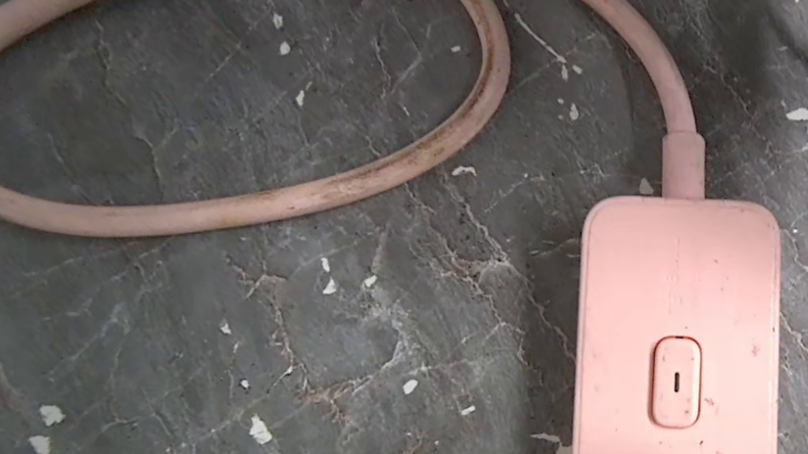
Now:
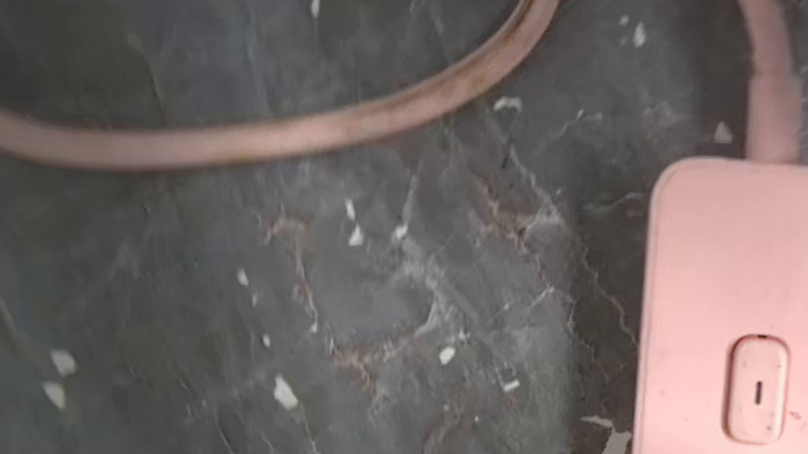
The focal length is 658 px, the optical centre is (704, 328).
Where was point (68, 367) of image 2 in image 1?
[55, 419]
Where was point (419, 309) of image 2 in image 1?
[385, 347]
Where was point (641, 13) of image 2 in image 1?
[575, 95]
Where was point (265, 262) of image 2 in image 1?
[247, 314]
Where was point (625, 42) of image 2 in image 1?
[562, 118]
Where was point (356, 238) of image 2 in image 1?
[330, 288]
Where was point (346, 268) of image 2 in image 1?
[320, 315]
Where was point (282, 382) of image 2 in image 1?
[258, 420]
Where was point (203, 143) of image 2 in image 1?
[196, 212]
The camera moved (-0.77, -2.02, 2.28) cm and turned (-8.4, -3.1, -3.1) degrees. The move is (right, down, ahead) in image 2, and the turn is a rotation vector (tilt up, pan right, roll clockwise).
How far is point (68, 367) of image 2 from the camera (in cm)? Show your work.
Same point in image 1: (55, 419)
Lens distortion: small
With the camera's turn undone = (55, 419) rotated by (8.4, 3.1, 3.1) degrees = (124, 288)
Shift in y = 288 - 367 = -79 px
Pixels from centre = 288 - 328 = -40 px
Depth = (focal length * move down - pixels from centre * move ahead) / shift = (658 * (-2.02) - (-40) * 2.28) / (-79) = (-1329.16 - (-91.2)) / (-79) = -1237.96 / (-79) = 15.7 cm
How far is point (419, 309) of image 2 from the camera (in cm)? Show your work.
Same point in image 1: (385, 347)
Lens distortion: small
With the camera's turn undone = (385, 347) rotated by (8.4, 3.1, 3.1) degrees = (428, 235)
Shift in y = 235 - 309 = -74 px
Pixels from centre = 235 - 328 = -93 px
Depth = (focal length * move down - pixels from centre * move ahead) / shift = (658 * (-2.02) - (-93) * 2.28) / (-74) = (-1329.16 - (-212.04)) / (-74) = -1117.12 / (-74) = 15.1 cm
